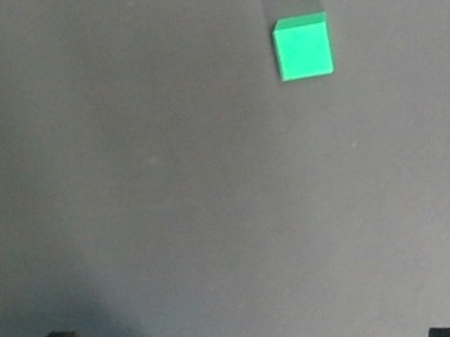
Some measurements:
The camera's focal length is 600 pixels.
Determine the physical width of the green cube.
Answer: Something like 1.5in.
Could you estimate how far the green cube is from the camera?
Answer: 16.1in, roughly.
